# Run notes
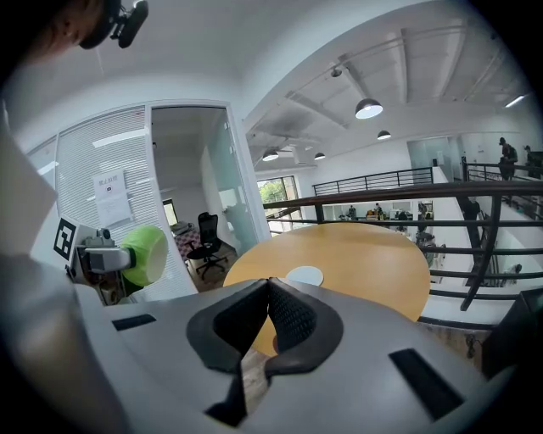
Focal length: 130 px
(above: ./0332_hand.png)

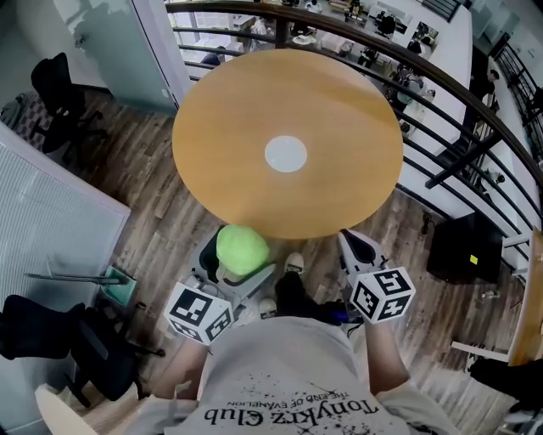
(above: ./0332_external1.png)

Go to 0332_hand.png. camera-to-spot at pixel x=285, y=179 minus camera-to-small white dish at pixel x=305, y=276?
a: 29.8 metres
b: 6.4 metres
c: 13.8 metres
b
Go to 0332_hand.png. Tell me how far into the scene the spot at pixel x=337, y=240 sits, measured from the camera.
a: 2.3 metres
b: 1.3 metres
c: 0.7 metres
c
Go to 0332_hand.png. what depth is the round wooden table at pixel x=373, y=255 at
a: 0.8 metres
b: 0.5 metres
b
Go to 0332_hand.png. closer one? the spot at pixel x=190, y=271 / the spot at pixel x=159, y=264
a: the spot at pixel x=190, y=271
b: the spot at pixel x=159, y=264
b
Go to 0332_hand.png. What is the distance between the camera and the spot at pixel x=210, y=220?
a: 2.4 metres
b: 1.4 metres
a
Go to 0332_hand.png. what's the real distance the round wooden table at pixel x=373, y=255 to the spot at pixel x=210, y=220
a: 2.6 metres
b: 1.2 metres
a
